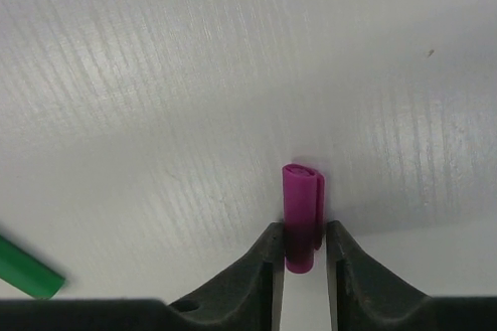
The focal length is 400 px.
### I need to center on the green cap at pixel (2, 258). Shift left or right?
left

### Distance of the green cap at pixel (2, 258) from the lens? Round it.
around 15 cm

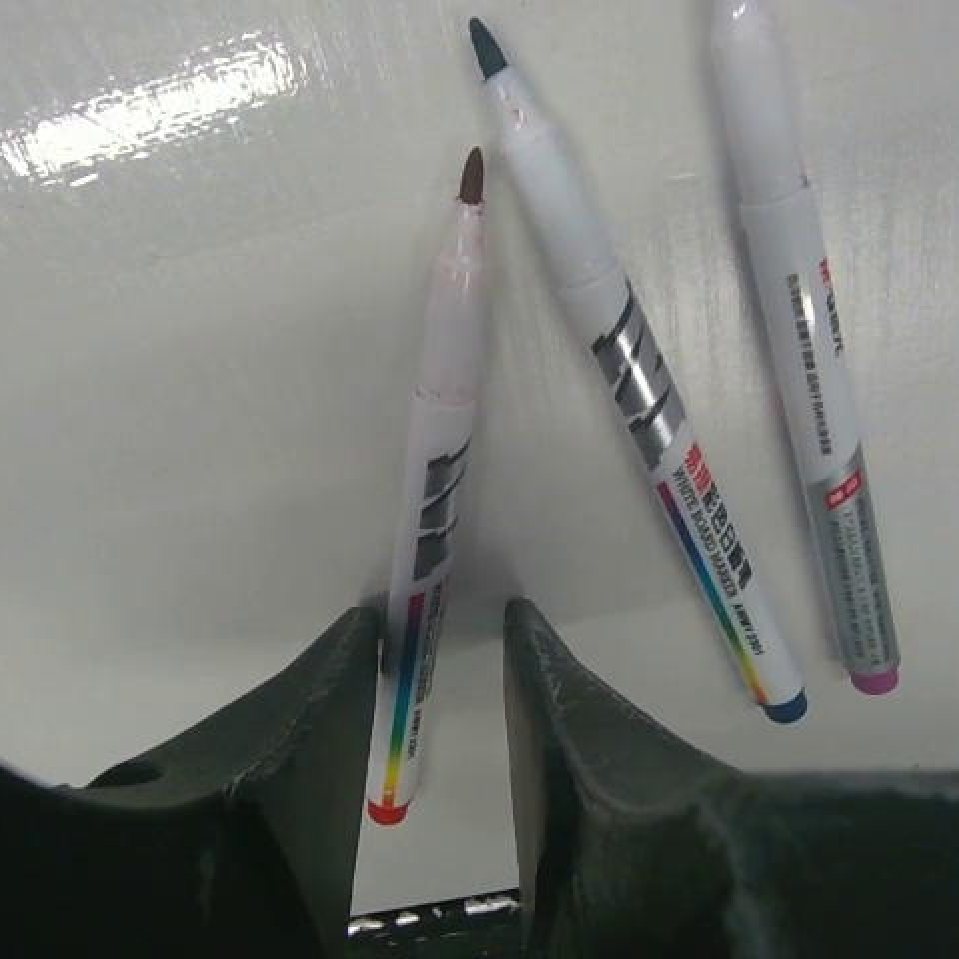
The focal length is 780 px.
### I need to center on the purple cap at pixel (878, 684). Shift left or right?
right

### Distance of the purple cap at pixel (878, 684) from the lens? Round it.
around 15 cm

